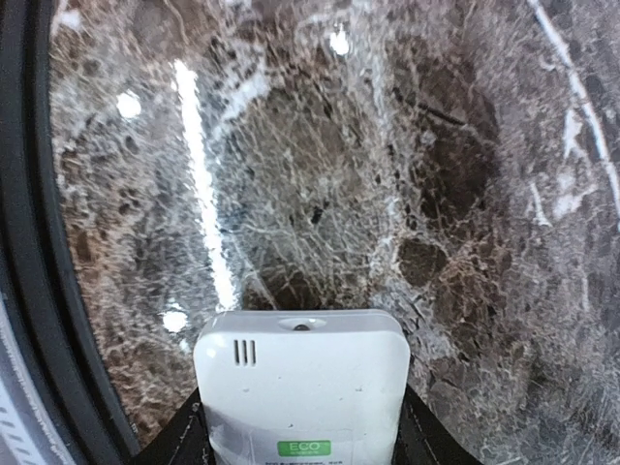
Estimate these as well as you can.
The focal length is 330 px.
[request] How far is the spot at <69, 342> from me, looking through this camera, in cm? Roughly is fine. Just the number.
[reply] 12
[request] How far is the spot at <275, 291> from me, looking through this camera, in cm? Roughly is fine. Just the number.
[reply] 11
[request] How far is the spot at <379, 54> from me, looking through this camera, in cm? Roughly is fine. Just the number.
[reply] 10
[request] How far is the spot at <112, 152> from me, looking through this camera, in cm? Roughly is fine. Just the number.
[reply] 10
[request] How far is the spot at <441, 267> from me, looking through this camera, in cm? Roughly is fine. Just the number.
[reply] 10
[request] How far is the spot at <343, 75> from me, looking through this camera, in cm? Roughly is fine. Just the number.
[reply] 10
